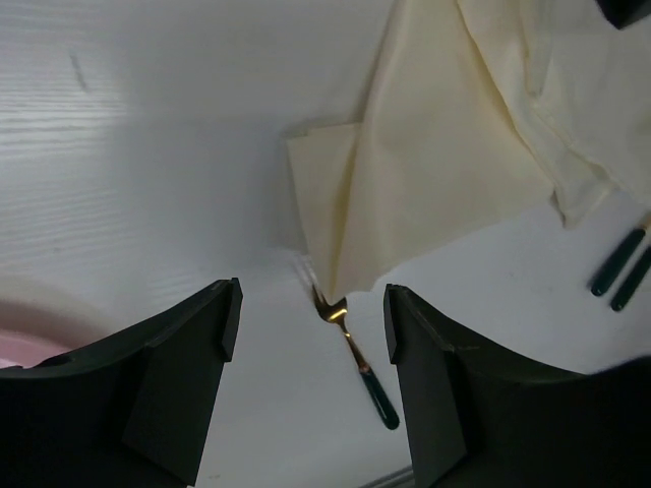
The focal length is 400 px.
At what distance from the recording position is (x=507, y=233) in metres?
0.338

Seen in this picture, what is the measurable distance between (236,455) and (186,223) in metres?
0.196

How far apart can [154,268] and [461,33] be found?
0.243 metres

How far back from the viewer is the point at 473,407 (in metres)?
0.067

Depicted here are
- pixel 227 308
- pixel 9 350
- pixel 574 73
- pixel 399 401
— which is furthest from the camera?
pixel 399 401

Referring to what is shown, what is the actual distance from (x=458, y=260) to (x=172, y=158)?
0.229 m

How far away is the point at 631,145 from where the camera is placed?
1.174 feet

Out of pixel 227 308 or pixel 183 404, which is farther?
pixel 227 308

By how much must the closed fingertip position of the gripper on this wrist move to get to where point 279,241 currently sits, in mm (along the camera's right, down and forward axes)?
(-24, -21, 107)

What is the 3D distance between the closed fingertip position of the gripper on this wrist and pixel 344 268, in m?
0.133

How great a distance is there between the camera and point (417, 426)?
0.108 metres

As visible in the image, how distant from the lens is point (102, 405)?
6.6cm

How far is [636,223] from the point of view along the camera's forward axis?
1.343 feet

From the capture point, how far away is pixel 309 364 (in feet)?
1.011

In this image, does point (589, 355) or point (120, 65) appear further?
point (589, 355)

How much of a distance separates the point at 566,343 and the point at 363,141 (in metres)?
0.350

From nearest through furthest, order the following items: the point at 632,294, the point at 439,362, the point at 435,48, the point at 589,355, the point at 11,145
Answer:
the point at 439,362 → the point at 11,145 → the point at 435,48 → the point at 632,294 → the point at 589,355

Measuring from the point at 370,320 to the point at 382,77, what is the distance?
0.582ft

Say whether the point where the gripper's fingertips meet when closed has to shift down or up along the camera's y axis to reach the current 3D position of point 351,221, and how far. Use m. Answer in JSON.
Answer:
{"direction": "up", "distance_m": 0.035}

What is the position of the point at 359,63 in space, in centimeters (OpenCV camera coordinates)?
(2.0, -11.0, 23.8)

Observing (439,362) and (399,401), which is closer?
(439,362)

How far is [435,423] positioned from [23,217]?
0.219 m

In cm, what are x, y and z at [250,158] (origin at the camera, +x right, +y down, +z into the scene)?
(-4.4, -5.2, 23.3)

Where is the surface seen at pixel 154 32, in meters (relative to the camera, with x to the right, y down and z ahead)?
(-0.085, -0.107, 0.195)

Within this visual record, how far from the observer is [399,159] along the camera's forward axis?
0.269 m

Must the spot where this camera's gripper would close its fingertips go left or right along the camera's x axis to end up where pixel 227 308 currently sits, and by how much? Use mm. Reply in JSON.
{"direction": "left", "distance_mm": 30}

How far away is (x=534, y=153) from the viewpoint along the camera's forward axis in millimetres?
314
